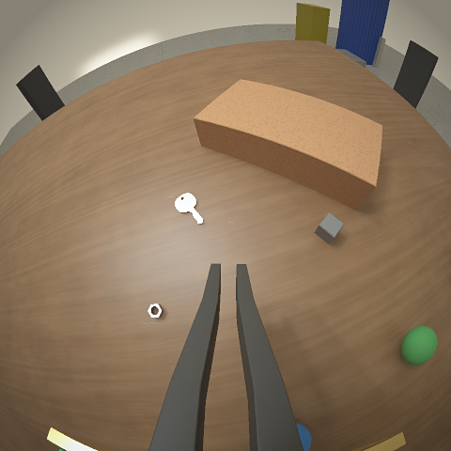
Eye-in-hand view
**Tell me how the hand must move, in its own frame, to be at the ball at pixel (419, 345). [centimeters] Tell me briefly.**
Estimate: 16.8 centimeters right, 6.3 centimeters down and 4.5 centimeters back.

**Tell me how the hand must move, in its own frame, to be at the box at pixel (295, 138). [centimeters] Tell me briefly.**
Estimate: 6.8 centimeters right, 7.6 centimeters up and 11.8 centimeters forward.

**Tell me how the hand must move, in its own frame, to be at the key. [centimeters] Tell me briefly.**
Estimate: 4.6 centimeters left, 0.1 centimeters up and 11.7 centimeters forward.

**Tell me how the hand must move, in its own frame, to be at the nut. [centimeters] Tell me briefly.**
Estimate: 7.4 centimeters left, 7.4 centimeters down and 3.1 centimeters forward.

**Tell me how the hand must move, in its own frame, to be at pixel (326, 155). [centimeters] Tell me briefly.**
Estimate: 9.5 centimeters right, 6.2 centimeters up and 9.8 centimeters forward.

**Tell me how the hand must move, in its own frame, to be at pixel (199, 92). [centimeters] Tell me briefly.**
Estimate: 5.8 centimeters left, 16.1 centimeters up and 32.2 centimeters forward.

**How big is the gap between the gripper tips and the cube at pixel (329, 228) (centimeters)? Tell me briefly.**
roughly 11.5 centimeters

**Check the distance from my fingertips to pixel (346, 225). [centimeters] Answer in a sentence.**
The gap is 15.2 centimeters.

